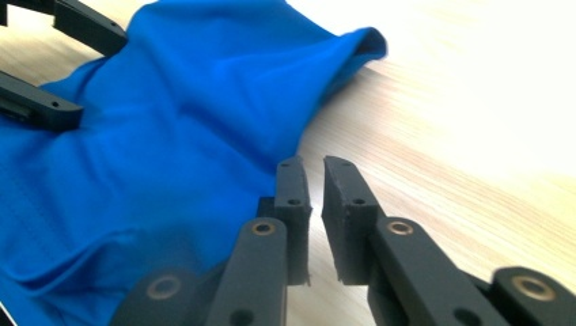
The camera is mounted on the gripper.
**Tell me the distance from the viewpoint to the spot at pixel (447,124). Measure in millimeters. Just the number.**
161

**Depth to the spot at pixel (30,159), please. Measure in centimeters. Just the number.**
12.9

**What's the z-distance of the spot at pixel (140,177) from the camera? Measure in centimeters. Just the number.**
12.2

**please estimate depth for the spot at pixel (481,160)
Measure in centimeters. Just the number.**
14.7

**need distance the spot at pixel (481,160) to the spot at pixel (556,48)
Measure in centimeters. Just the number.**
11.0

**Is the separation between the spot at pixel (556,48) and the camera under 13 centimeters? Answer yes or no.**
No

